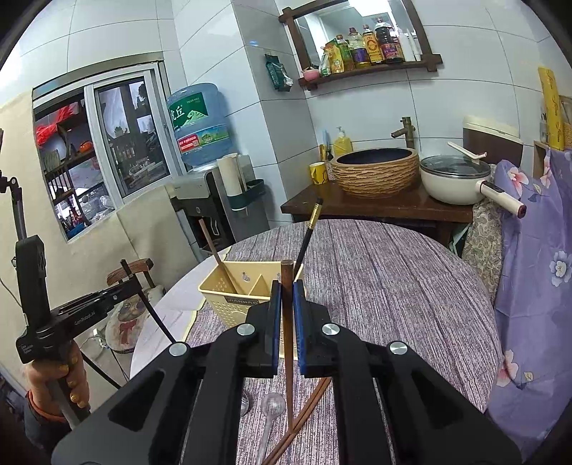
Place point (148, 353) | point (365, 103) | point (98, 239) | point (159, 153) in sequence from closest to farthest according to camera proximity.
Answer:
point (148, 353)
point (98, 239)
point (365, 103)
point (159, 153)

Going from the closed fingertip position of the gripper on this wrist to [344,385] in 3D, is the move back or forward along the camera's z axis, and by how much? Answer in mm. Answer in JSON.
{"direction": "back", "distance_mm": 77}

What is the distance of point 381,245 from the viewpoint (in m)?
0.53

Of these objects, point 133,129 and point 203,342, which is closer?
point 203,342

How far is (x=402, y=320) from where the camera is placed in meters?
0.32

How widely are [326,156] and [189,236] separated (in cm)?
88.2

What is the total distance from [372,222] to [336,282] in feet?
0.92

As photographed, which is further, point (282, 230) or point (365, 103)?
point (365, 103)

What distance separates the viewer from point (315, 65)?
3.168 ft

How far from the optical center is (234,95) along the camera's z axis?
88.4 cm

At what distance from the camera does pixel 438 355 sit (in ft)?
0.76

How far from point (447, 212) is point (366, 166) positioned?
323 millimetres

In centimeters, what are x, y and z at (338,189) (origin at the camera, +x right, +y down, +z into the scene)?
(23.9, -19.1, 99.2)

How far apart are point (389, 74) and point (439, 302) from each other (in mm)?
1032

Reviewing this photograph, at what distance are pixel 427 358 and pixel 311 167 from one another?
1035 mm

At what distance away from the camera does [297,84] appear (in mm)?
1025

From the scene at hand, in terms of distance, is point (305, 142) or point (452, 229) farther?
point (305, 142)

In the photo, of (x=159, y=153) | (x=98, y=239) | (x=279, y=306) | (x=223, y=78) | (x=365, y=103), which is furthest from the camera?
(x=159, y=153)

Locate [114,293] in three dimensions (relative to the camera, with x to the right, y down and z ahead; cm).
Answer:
(-18.8, 6.8, 17.8)

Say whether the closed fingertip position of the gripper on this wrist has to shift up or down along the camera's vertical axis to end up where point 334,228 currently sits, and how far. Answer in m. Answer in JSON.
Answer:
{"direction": "up", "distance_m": 0.045}

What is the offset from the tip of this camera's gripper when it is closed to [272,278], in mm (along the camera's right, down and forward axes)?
(-22, 34, 192)

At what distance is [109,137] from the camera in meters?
0.78

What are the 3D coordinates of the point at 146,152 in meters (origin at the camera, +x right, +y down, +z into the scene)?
(-0.769, -0.426, 0.969)

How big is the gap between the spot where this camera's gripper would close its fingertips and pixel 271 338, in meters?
0.05

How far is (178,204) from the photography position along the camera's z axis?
107.8 cm

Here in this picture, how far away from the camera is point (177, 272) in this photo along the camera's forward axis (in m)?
1.09

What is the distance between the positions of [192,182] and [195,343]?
0.71 m
